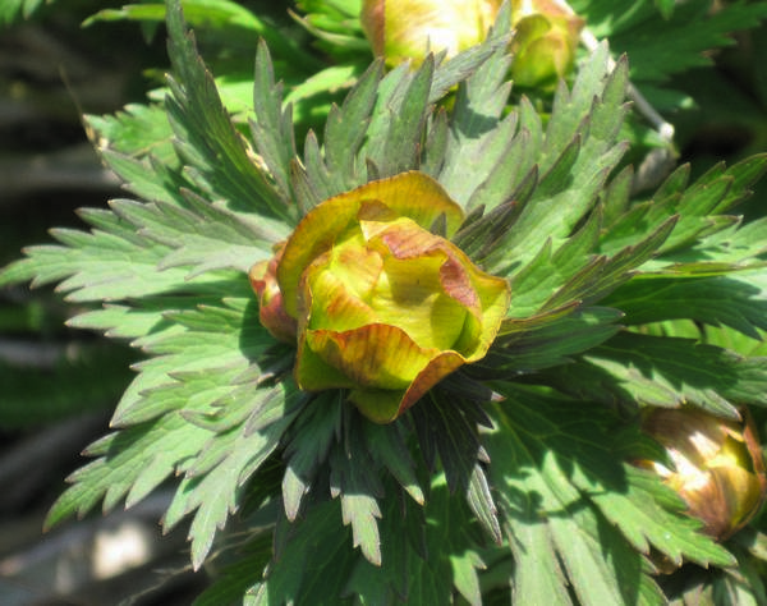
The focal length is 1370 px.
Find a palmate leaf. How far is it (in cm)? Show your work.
Pixel: (165, 408)
Edges: (53, 523), (244, 301)
Size in pixels = sqrt((244 - 53)^2 + (523 - 301)^2) = 293 px
Real size: about 4.1 cm
Distance = focal length * real size / size in pixels = 1370 * 4.1 / 293 = 19.2 cm
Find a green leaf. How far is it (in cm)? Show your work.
Pixel: (566, 163)
Edges: (508, 272), (620, 63)
Size in pixels = sqrt((620 - 508)^2 + (272 - 63)^2) = 237 px
Real size: about 3.3 cm
Distance = focal length * real size / size in pixels = 1370 * 3.3 / 237 = 19.1 cm
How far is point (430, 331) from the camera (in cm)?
16.7
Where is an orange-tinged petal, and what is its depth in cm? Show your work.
Pixel: (345, 216)
Edges: (278, 267), (439, 184)
Size in pixels = sqrt((439 - 278)^2 + (267 - 184)^2) = 181 px
Real size: about 2.3 cm
Distance = focal length * real size / size in pixels = 1370 * 2.3 / 181 = 17.4 cm
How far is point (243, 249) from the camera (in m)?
0.19
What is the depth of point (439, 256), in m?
0.17
